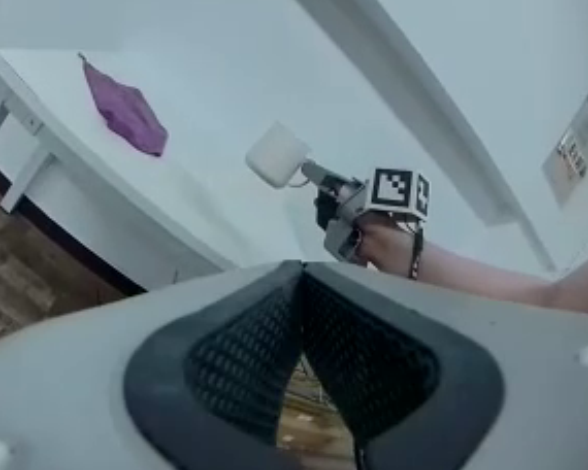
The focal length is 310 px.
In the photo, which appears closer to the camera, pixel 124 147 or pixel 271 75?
pixel 124 147

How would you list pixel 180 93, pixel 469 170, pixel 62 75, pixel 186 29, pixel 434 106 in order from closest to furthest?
pixel 62 75 → pixel 186 29 → pixel 180 93 → pixel 434 106 → pixel 469 170

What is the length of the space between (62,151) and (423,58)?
3.286ft

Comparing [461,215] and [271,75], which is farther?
[461,215]

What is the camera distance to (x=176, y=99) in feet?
2.941

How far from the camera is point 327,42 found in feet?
2.924

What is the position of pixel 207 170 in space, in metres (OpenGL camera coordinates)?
(-0.224, 0.158, -0.782)

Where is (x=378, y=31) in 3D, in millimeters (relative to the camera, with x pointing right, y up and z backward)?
(303, 674, -887)

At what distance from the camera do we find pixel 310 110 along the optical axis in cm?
100.5

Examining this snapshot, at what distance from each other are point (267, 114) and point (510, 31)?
0.981 metres

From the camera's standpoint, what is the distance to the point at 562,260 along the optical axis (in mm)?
1631

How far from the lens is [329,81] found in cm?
96.4

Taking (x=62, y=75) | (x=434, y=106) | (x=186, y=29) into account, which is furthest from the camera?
(x=434, y=106)

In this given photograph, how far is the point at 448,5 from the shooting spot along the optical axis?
0.761 metres

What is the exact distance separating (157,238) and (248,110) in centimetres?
61.0

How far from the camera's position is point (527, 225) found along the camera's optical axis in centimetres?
143.0

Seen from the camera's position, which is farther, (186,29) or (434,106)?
(434,106)

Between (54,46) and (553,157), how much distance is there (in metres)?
2.101

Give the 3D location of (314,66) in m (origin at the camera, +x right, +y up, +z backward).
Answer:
(0.071, 0.549, -0.928)

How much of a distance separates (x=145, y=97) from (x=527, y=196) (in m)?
1.585

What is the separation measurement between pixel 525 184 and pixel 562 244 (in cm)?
66.9

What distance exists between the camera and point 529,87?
987 millimetres

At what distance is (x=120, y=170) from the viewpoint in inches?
18.10
